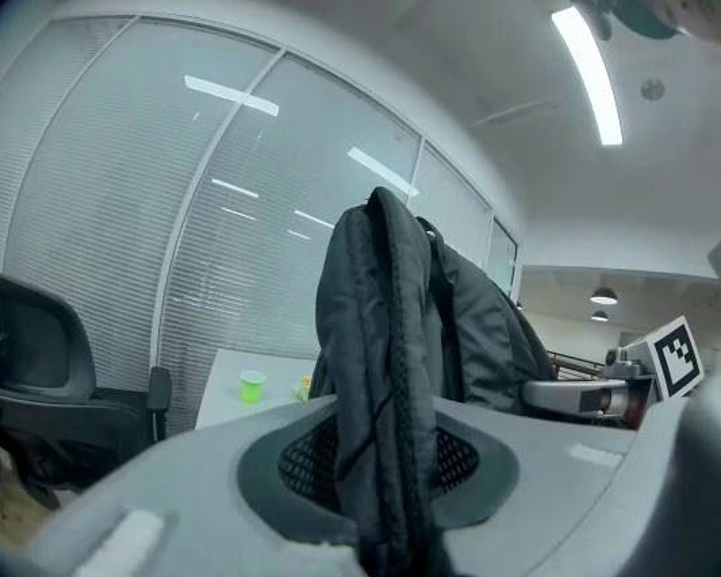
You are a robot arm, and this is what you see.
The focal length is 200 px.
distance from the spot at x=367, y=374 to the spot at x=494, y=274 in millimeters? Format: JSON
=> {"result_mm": 2387}
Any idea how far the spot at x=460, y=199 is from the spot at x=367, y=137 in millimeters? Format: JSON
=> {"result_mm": 940}
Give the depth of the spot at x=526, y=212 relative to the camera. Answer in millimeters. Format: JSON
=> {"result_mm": 2323}
